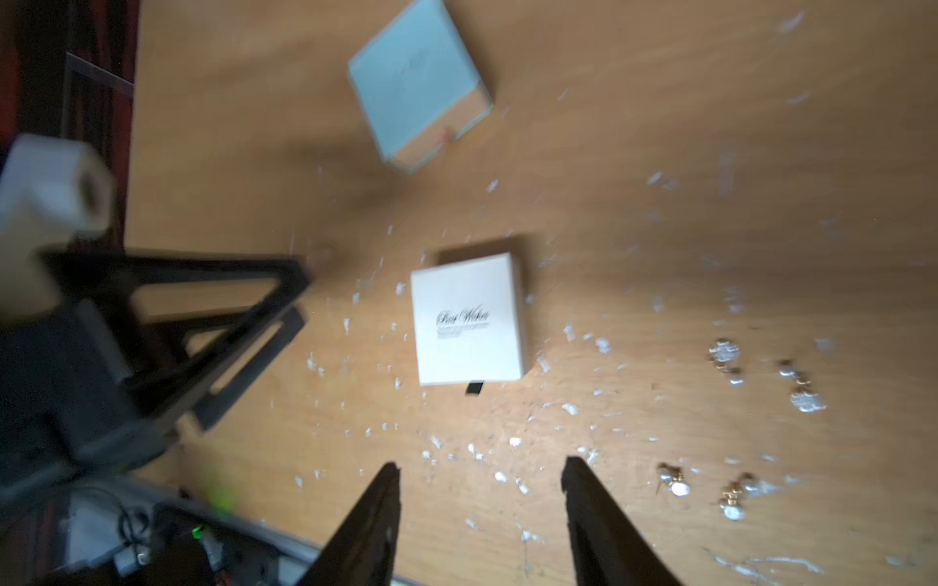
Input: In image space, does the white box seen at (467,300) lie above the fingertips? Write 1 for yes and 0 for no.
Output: 1
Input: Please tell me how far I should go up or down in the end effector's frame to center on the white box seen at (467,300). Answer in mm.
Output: down by 21 mm
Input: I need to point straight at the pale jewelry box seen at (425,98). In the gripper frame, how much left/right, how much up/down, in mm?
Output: left by 42 mm and up by 99 mm
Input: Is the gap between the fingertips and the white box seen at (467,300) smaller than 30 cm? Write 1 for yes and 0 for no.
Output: 1
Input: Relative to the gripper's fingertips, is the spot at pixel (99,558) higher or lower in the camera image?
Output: lower
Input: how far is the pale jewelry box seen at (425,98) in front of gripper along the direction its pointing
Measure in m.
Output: ~0.229 m
